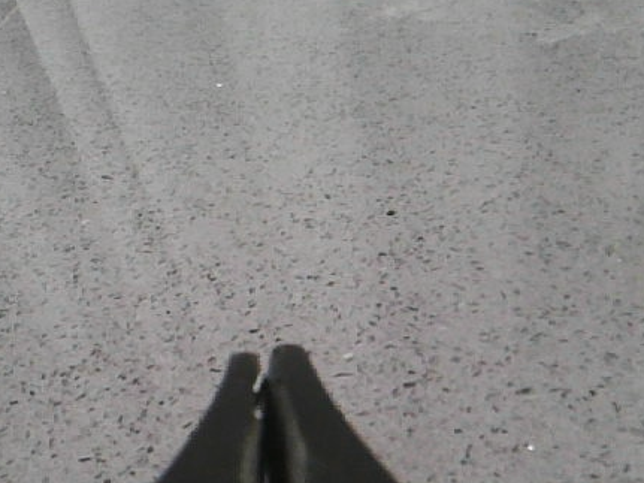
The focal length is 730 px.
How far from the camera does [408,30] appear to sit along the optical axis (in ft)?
1.361

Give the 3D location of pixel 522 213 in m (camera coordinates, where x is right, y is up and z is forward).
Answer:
(0.068, 0.010, 0.257)

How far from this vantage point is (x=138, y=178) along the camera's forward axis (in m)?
0.306

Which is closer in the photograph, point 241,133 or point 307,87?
point 241,133

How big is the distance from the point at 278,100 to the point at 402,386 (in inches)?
7.68

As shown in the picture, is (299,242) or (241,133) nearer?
(299,242)

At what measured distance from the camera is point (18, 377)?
0.701 feet

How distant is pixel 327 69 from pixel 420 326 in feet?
0.662

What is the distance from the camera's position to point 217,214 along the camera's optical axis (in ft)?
0.906

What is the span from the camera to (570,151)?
287mm

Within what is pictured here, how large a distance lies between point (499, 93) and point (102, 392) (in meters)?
0.220

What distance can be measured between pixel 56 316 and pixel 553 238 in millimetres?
163

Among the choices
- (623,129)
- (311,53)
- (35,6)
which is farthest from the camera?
(35,6)

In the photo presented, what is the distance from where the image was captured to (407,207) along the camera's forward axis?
0.268 m

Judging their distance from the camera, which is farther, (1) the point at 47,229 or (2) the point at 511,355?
(1) the point at 47,229

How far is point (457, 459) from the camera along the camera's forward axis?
0.587ft

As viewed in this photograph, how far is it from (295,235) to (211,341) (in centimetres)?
5.7

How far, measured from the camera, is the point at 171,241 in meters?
0.265

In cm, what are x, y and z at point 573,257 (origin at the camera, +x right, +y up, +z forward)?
(7.7, -0.5, 23.5)

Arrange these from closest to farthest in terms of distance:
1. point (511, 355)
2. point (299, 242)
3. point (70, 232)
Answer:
1. point (511, 355)
2. point (299, 242)
3. point (70, 232)

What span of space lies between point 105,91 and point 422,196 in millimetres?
205

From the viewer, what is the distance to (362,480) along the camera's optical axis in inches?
3.08

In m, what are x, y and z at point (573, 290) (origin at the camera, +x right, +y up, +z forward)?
(0.073, -0.014, 0.223)
